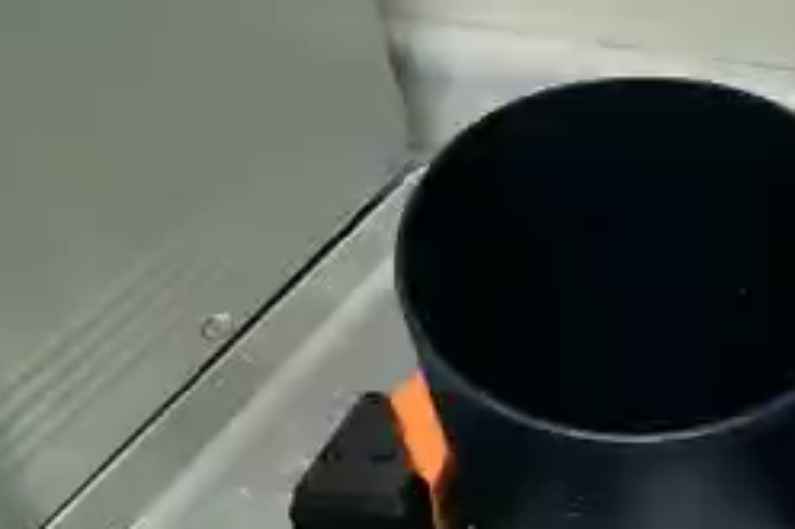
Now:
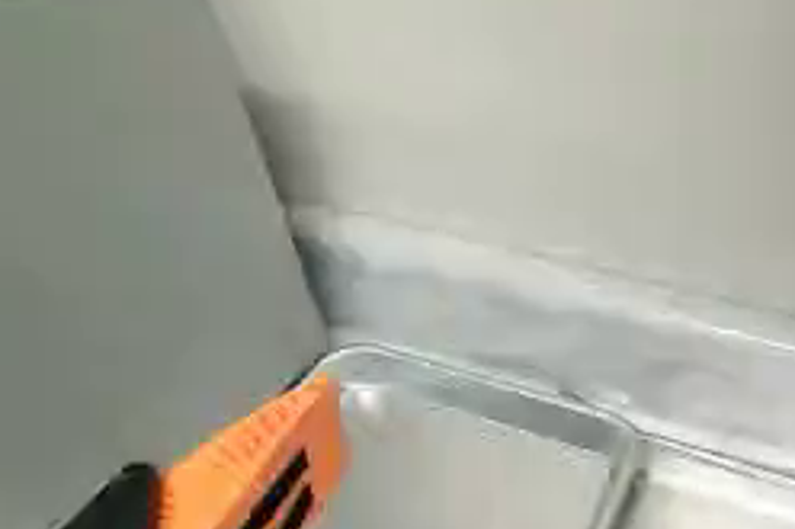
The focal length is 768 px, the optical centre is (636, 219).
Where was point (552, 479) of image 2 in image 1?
hidden
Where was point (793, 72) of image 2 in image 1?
out of view
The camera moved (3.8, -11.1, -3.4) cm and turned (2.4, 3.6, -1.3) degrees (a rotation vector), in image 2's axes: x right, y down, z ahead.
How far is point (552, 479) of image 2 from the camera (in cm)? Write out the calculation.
Match in image 1: hidden, so can't triangulate
Estimated depth ≈ 48.8 cm
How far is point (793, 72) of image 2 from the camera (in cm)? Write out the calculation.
Match in image 1: out of view, so can't triangulate
Estimated depth ≈ 38.1 cm
